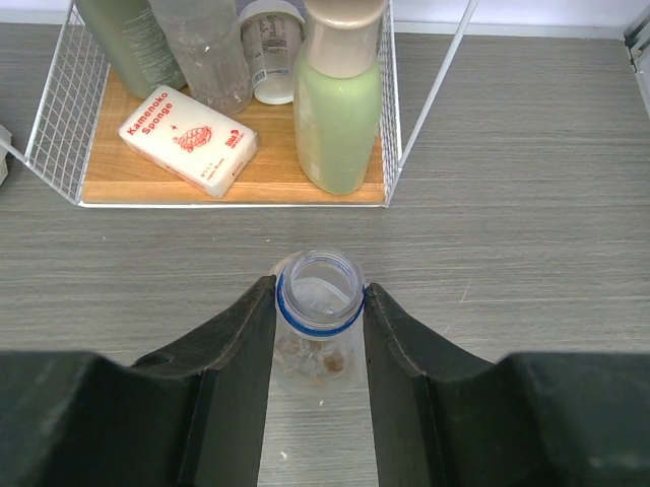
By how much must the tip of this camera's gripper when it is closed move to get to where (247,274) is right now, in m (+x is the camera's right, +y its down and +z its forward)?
(-0.070, 0.011, 0.215)

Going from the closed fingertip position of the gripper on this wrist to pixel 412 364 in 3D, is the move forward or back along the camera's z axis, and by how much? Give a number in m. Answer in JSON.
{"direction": "back", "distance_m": 0.076}

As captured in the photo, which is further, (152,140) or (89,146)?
(89,146)

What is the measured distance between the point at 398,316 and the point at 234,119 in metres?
0.350

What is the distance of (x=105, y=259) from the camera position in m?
0.364

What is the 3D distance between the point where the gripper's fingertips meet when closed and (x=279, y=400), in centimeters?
21.6

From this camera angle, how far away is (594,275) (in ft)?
1.242

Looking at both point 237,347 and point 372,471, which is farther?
point 372,471

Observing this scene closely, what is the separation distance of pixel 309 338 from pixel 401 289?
0.795ft

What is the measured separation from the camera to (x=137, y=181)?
1.244 ft

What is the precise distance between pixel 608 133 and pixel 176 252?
0.476m

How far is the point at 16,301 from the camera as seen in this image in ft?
1.141

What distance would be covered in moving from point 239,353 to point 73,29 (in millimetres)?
529

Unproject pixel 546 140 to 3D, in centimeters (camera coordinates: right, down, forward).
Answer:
(23.9, -11.1, 42.8)

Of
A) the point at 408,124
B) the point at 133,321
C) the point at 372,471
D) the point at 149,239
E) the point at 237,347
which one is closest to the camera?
the point at 237,347

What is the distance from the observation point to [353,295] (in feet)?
0.445

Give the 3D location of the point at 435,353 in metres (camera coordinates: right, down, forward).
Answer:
(0.022, 0.022, 0.081)

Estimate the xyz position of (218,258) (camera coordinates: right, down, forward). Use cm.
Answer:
(-10.0, 1.4, 36.9)

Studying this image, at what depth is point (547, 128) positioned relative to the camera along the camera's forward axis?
43.4cm

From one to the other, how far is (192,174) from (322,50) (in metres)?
0.172

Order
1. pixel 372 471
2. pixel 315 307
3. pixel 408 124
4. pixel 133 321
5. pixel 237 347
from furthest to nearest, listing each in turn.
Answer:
pixel 408 124 → pixel 133 321 → pixel 372 471 → pixel 315 307 → pixel 237 347

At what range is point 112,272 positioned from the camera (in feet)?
1.181

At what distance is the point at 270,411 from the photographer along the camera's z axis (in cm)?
32.7

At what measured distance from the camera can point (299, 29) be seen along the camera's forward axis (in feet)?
1.245

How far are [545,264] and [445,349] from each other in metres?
0.350

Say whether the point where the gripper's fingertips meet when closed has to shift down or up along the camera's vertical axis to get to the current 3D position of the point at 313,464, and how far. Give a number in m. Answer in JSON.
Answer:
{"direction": "down", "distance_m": 0.159}

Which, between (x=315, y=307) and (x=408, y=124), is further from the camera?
(x=408, y=124)
